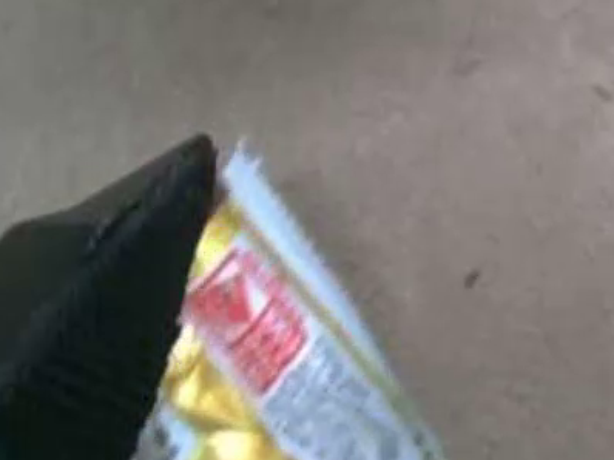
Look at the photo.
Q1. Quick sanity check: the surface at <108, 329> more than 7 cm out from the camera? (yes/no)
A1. Yes

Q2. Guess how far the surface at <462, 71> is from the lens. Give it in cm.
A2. 31.4 cm

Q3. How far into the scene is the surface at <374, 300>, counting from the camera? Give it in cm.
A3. 28.6 cm

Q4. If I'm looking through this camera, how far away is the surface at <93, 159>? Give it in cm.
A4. 34.0 cm

